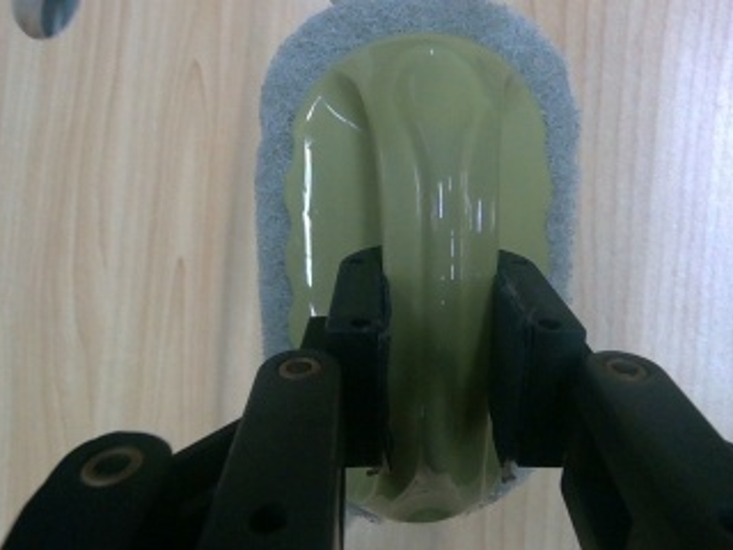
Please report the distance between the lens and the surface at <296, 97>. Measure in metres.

0.122 m

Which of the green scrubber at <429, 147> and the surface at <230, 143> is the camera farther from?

the surface at <230, 143>

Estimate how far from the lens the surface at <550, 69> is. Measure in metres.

0.120 m

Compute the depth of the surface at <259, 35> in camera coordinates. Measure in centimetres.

23.9 cm

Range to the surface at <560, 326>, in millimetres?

76 mm

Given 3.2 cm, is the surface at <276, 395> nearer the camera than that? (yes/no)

no

